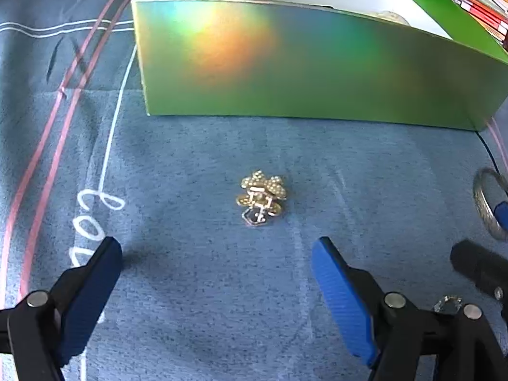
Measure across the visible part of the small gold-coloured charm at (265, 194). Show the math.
Actual span ~ 2.2 cm
Edges: (239, 205), (284, 187)
Apparent span = sqrt((284 - 239)**2 + (205 - 187)**2) = 48 px
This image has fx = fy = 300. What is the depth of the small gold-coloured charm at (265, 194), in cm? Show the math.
Depth = focal length * actual span / apparent span = 300 * 2.2 / 48 = 13.8 cm
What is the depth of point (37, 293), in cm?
6.9
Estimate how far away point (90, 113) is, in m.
0.170
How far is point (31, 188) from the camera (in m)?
0.137
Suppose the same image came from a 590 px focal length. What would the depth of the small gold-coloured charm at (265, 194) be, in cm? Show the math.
Depth = focal length * actual span / apparent span = 590 * 2.2 / 48 = 27.0 cm
